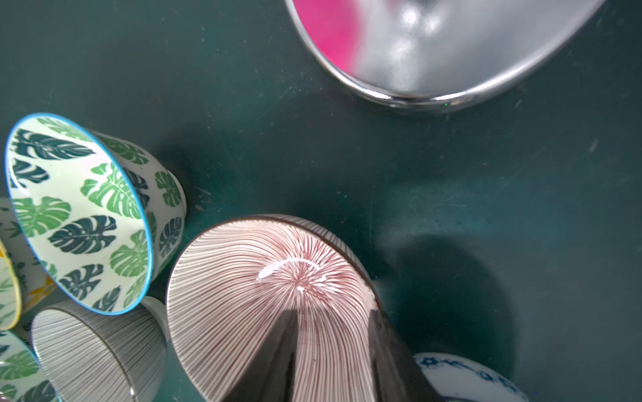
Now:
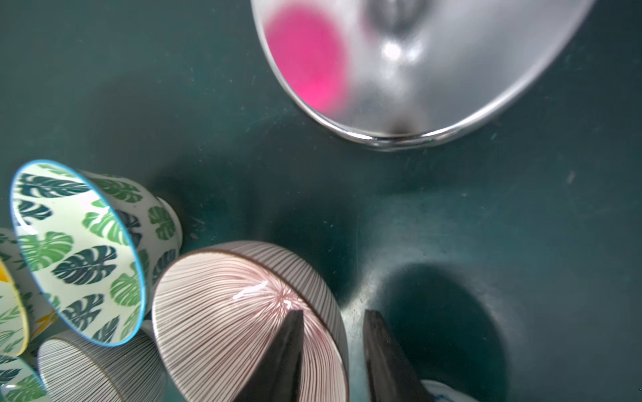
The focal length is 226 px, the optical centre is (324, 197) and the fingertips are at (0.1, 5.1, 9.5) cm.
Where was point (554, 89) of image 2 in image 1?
[583, 54]
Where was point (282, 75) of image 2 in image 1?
[304, 28]
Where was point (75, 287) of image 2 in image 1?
[73, 256]
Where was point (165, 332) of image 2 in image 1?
[179, 307]
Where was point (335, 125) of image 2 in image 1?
[354, 82]
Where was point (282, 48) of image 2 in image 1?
[303, 1]
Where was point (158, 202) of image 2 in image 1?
[164, 168]
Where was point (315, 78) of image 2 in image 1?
[336, 35]
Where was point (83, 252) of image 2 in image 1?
[81, 221]
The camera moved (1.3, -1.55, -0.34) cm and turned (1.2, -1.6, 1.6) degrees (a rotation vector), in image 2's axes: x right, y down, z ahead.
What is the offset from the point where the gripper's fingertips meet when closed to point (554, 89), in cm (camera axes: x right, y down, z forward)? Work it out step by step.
Same point in image 1: (583, 54)
Lens distortion: small
With the camera's turn undone = (583, 54) rotated by (-1.2, 1.6, -1.6) degrees = (590, 49)
Disparity in y = 49 - 89 = -40 px
Pixels from centre = 49 - 197 = -148 px
Depth = (focal length * move down - pixels from centre * move ahead) / disparity = (226 * (-1.55) - (-148) * (-0.34)) / (-40) = (-350.3 - 50.32) / (-40) = -400.62 / (-40) = 10.0 cm
Right of the camera: about 10.2 cm
Down from the camera: about -4.5 cm
From the fingertips = (right, down, depth) - fingertips = (10.2, -4.5, 10.0) - (0.1, 5.1, 9.5) = (10.1, -9.6, 0.5) cm
Would the fingertips close on that exact spot? no
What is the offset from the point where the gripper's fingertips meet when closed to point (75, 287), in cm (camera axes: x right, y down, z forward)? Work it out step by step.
Same point in image 1: (73, 256)
Lens distortion: small, but non-square pixels can throw off triangulation
Depth: about 17.6 cm
Right of the camera: about -19.5 cm
Down from the camera: about 6.6 cm
From the fingertips = (right, down, depth) - fingertips = (-19.5, 6.6, 17.6) - (0.1, 5.1, 9.5) = (-19.6, 1.5, 8.1) cm
Would the fingertips close on that exact spot? no
